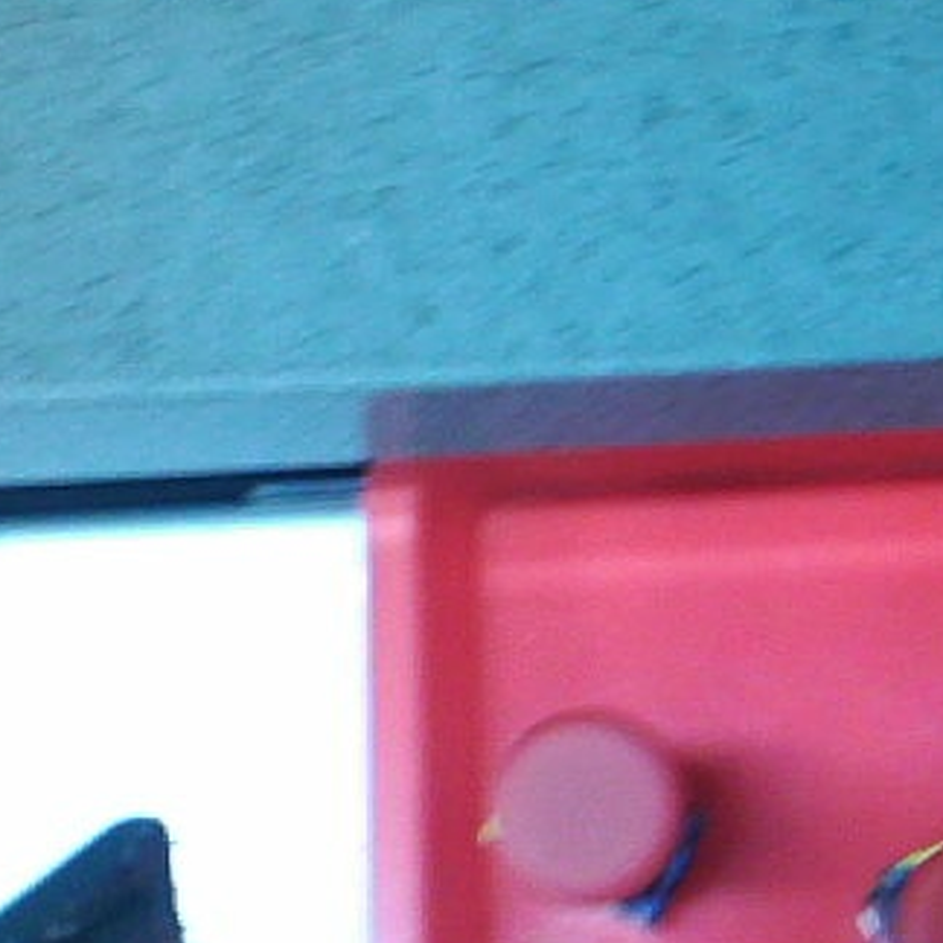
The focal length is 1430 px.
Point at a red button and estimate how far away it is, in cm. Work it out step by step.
Pixel: (589, 796)
Edge pixels: (496, 807), (682, 807)
Apparent size = 682 − 496 = 186 px
True size ≈ 3.6 cm
Depth = focal length × true size ÷ apparent size = 1430 × 3.6 ÷ 186 = 27.7 cm
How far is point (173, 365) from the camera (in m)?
0.29
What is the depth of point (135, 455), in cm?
31.6
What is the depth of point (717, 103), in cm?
30.5
